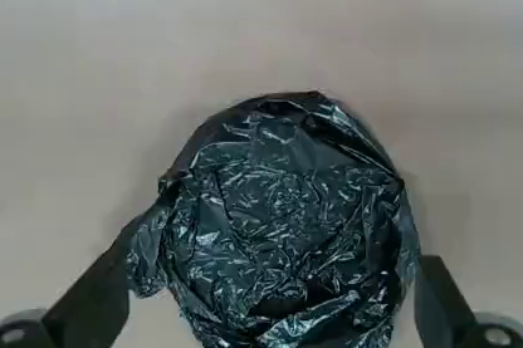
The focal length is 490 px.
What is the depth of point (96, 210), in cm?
61.8
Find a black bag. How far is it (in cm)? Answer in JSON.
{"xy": [277, 233], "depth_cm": 61.3}
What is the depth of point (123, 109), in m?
0.588
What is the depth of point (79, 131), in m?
0.595
